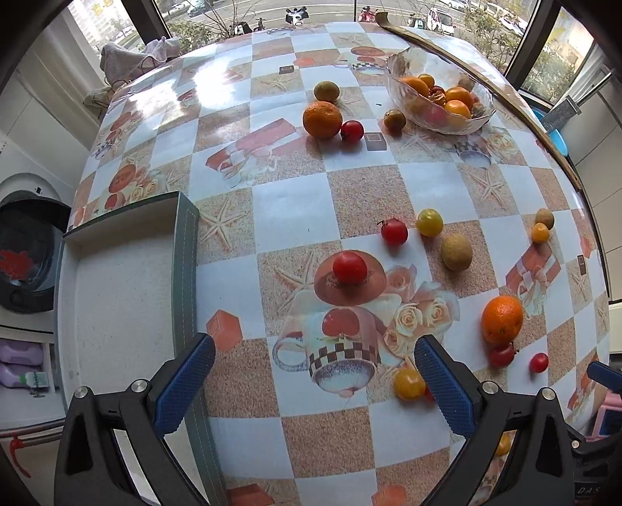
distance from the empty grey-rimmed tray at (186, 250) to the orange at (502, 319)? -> 245 mm
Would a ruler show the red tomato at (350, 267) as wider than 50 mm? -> no
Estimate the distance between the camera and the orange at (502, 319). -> 137 mm
